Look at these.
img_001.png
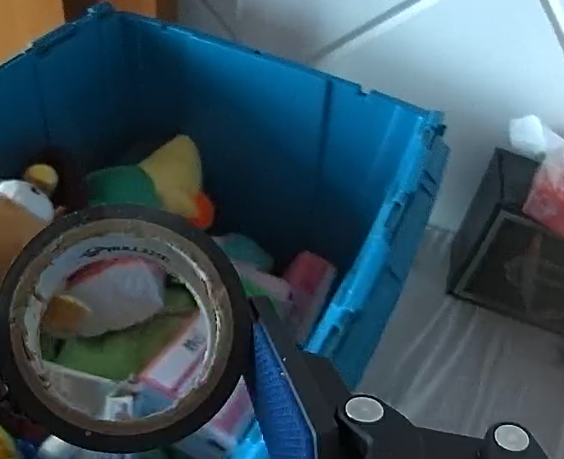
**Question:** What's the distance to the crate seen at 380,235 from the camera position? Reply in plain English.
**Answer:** Depth: 35.2cm.

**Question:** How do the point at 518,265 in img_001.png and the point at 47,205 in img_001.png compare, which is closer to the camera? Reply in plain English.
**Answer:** The point at 47,205 in img_001.png is nearer the lens.

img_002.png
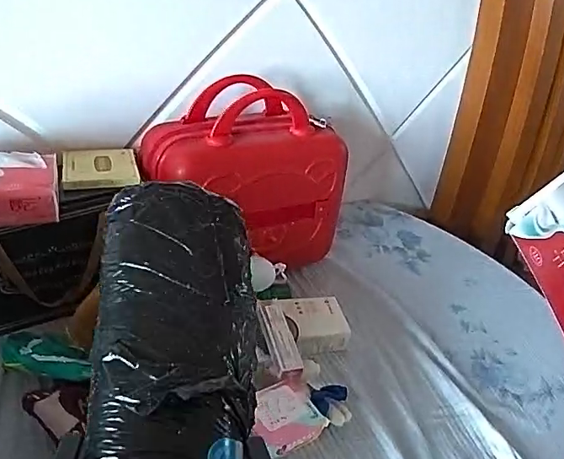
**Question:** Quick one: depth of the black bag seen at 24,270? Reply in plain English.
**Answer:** Close to 59.0cm.

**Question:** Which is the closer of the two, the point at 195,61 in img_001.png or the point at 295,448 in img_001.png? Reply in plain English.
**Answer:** The nearer one is the point at 295,448 in img_001.png.

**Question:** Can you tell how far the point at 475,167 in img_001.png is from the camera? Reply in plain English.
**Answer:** I'd say 72.7cm.

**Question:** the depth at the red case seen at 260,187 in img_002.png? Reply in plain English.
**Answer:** Approximately 70.1cm.

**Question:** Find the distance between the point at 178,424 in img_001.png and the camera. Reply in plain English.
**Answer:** Estimated at 9.9cm.

